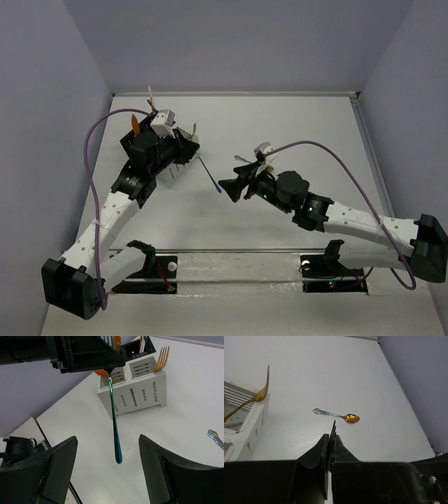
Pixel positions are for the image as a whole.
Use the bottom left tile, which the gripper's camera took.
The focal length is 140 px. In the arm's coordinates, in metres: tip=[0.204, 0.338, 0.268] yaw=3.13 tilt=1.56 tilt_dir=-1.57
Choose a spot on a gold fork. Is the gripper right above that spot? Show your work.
Gold fork: at (161, 358)
Going straight down, the gripper lands at: (143, 489)
Gap right in the image ≈ 0.102 m
Gap up in the image ≈ 0.229 m
Image right, in the arm's axes = (cos(yaw), sin(yaw)) = (cos(3.13), sin(3.13)) = (-1.000, 0.012)
Image up, in the arm's axes = (-sin(yaw), cos(yaw)) = (-0.012, -1.000)
Move = gap right × image right + gap up × image up = 0.102 × (-1.000, 0.012) + 0.229 × (-0.012, -1.000) = (-0.105, -0.228) m
Goal = tip + move = (0.204, 0.338) + (-0.105, -0.228) = (0.099, 0.110) m
Distance to move = √((-0.105)² + (-0.228)²) = 0.251 m
Lined up (within 0.02 m)? 0.251 ≥ 0.02, so no
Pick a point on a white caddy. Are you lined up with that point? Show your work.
White caddy: at (140, 392)
Going straight down, the gripper lands at: (143, 489)
Gap right in the image ≈ 0.038 m (as if seen from straight overhead; perspective puts the point's pixel left of the landing spot)
Gap up in the image ≈ 0.227 m
Image right, in the arm's axes = (cos(yaw), sin(yaw)) = (cos(3.13), sin(3.13)) = (-1.000, 0.012)
Image up, in the arm's axes = (-sin(yaw), cos(yaw)) = (-0.012, -1.000)
Move = gap right × image right + gap up × image up = 0.038 × (-1.000, 0.012) + 0.227 × (-0.012, -1.000) = (-0.041, -0.227) m
Goal = tip + move = (0.204, 0.338) + (-0.041, -0.227) = (0.163, 0.111) m
Distance to move = √((-0.041)² + (-0.227)²) = 0.231 m
Lined up (within 0.02 m)? 0.231 ≥ 0.02, so no
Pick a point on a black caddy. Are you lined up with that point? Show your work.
Black caddy: at (134, 348)
Going straight down, the gripper lands at: (143, 489)
Gap right in the image ≈ 0.051 m (as if seen from straight overhead; perspective puts the point's pixel left of the landing spot)
Gap up in the image ≈ 0.424 m
Image right, in the arm's axes = (cos(yaw), sin(yaw)) = (cos(3.13), sin(3.13)) = (-1.000, 0.012)
Image up, in the arm's axes = (-sin(yaw), cos(yaw)) = (-0.012, -1.000)
Move = gap right × image right + gap up × image up = 0.051 × (-1.000, 0.012) + 0.424 × (-0.012, -1.000) = (-0.056, -0.423) m
Goal = tip + move = (0.204, 0.338) + (-0.056, -0.423) = (0.148, -0.085) m
Distance to move = √((-0.056)² + (-0.423)²) = 0.427 m
Lined up (within 0.02 m)? 0.427 ≥ 0.02, so no
